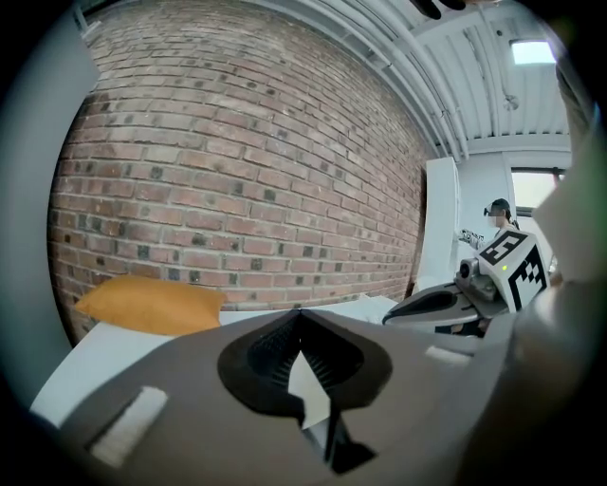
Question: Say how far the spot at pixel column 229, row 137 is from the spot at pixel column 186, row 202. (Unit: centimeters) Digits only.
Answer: 25

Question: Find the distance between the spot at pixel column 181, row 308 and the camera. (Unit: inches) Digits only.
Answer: 9

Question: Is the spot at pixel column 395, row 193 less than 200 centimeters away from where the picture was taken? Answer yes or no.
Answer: yes

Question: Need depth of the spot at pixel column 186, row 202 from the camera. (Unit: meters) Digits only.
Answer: 0.35

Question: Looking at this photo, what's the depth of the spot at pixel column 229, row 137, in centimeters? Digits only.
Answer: 37

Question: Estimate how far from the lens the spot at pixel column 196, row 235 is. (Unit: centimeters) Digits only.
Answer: 37

